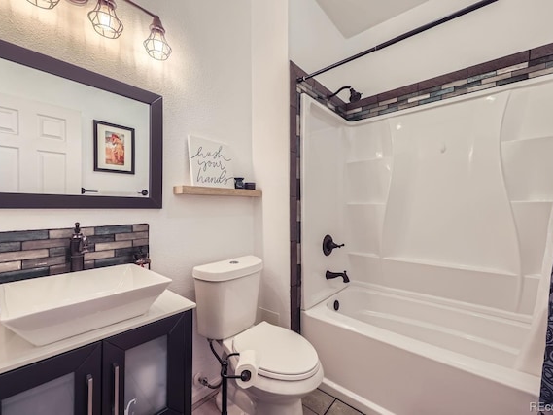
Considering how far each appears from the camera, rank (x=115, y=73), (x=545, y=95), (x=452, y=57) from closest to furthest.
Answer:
1. (x=115, y=73)
2. (x=545, y=95)
3. (x=452, y=57)

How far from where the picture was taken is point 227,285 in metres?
1.40

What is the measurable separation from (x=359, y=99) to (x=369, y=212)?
107 cm

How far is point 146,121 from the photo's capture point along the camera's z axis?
4.36 feet

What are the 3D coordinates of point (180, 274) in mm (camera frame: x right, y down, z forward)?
(-576, 403, 1482)

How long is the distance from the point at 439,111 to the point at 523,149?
610 mm

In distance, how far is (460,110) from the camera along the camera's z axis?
1.86 meters

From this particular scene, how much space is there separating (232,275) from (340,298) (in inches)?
44.8

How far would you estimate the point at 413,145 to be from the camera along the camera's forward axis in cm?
206

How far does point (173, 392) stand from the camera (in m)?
0.98

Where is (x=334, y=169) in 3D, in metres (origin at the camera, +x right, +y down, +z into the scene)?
(0.53, -0.35, 2.23)

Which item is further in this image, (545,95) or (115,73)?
(545,95)

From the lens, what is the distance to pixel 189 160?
1.52 metres

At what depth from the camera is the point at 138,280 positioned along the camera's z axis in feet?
3.47

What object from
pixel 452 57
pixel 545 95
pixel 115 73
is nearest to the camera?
pixel 115 73

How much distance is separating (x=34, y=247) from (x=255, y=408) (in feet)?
4.35

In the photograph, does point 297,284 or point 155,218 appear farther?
point 297,284

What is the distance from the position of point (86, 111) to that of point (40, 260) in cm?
68

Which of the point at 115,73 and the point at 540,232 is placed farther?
the point at 540,232

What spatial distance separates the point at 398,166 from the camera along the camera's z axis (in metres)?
2.13

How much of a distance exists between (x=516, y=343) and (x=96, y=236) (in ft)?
8.48

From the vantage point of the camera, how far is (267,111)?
1849 millimetres

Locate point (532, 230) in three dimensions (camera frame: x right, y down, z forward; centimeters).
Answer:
(171, 16, 161)
